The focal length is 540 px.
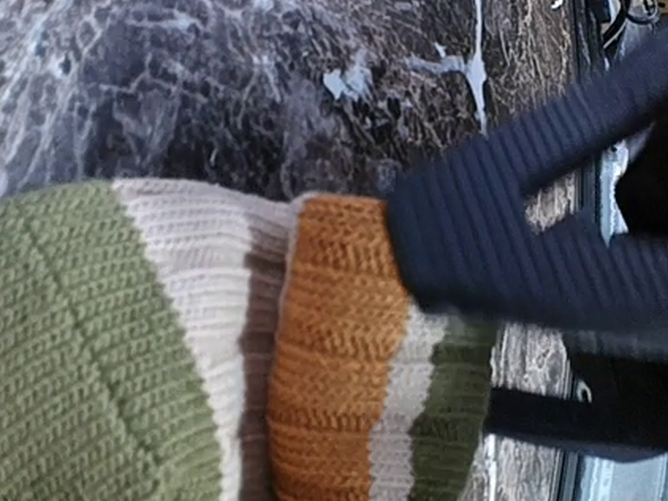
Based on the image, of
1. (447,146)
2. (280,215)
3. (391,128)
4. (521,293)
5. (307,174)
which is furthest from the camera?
(447,146)

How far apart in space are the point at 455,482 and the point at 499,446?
0.348 feet

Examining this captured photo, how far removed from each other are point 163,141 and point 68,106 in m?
0.02

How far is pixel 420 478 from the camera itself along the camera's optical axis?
2.87 inches

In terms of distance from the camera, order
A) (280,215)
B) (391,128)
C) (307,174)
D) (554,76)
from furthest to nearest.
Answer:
1. (554,76)
2. (391,128)
3. (307,174)
4. (280,215)

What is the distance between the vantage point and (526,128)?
2.58 inches

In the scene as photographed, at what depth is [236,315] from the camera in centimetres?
7.1

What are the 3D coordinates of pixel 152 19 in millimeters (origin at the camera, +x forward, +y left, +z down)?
(80, 30, -38)

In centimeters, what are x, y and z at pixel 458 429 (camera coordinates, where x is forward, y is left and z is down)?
(7.8, -1.9, 2.7)

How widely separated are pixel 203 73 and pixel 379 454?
0.221ft

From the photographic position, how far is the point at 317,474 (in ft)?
0.23

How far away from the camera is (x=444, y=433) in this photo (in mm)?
76

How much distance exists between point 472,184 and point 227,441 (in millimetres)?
45

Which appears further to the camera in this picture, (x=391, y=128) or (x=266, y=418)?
(x=391, y=128)

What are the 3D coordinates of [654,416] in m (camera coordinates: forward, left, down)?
(0.109, -0.076, 0.039)

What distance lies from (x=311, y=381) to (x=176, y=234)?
0.03 meters

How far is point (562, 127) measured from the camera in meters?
0.07

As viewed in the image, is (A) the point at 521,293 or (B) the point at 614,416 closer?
(A) the point at 521,293

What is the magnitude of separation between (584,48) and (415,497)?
31.8 centimetres

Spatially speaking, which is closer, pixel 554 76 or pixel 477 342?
pixel 477 342

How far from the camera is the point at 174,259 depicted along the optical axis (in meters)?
0.07

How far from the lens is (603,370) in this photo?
0.11m

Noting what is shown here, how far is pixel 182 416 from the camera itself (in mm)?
61
